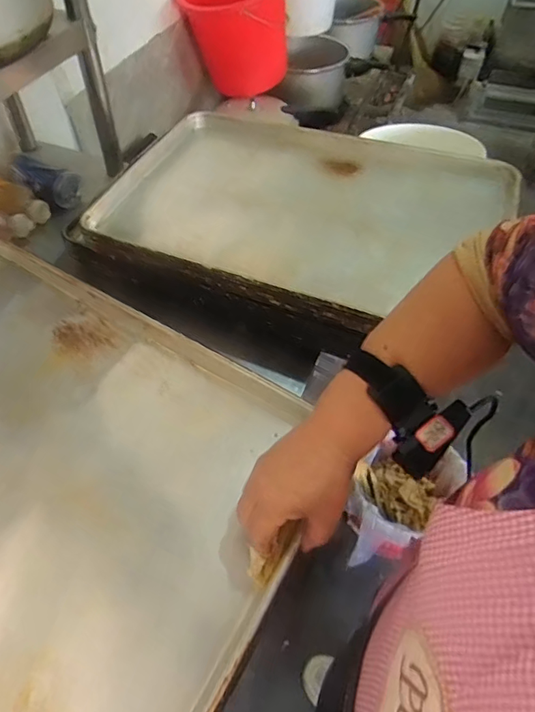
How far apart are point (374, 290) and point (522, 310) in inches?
12.50

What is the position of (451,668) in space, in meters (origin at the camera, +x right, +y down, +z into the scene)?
(0.090, 0.155, 0.273)

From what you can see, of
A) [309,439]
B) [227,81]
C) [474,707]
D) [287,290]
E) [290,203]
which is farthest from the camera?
[227,81]

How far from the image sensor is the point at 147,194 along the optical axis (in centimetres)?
77.8

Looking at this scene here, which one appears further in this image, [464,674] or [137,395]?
[137,395]

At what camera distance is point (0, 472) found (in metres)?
0.504

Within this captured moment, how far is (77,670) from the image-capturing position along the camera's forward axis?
0.413 meters

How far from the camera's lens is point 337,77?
1.605 m

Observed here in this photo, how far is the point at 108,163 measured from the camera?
0.935 metres

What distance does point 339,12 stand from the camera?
1.839 meters

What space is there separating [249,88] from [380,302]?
50.79 inches

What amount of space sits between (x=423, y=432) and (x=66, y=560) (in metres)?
0.346

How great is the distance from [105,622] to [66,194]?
725 millimetres

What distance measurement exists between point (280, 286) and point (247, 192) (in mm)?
250

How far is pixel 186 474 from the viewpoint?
0.519 metres

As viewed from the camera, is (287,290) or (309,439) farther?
(287,290)

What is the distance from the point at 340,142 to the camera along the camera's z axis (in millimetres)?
849

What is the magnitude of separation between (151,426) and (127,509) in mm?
88

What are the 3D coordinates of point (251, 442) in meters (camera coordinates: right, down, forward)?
(-0.020, 0.091, 0.530)

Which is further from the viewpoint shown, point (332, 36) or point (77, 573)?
point (332, 36)

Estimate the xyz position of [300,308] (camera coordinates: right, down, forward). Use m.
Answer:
(0.041, -0.065, 0.638)

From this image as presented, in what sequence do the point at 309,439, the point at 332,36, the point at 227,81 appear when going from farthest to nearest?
the point at 332,36
the point at 227,81
the point at 309,439

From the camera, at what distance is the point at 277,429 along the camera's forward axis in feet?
1.753
